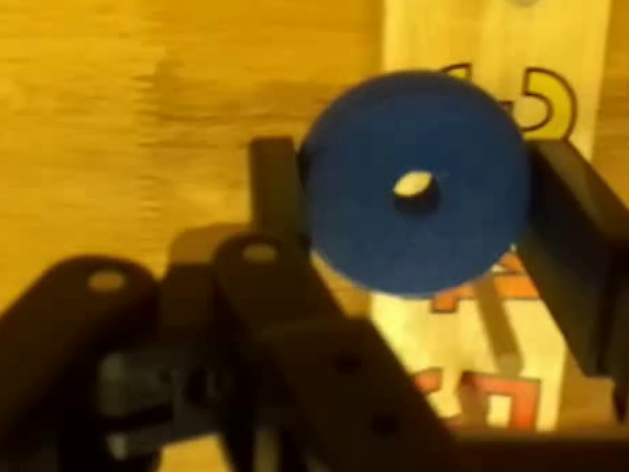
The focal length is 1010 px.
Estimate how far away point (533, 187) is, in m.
0.166
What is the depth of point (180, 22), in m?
0.258
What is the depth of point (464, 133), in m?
0.162
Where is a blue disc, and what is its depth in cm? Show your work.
Position in the image: (414, 242)
Endpoints: (405, 71), (426, 294)
Size in pixels = √((426 - 405)² + (294 - 71)²) = 224 px
Physical size ≈ 3.7 cm
Depth = focal length × physical size / size in pixels = 1010 × 3.7 / 224 = 16.7 cm
